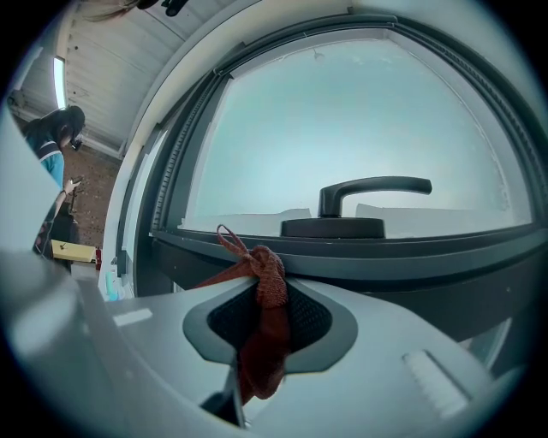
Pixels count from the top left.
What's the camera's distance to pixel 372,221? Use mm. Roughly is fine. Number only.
111

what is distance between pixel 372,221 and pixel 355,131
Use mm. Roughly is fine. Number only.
160

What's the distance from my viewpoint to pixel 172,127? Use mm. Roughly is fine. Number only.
317

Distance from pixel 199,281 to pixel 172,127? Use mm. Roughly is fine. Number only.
477

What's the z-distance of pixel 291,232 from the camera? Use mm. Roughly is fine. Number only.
146

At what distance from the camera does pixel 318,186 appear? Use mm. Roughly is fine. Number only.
183

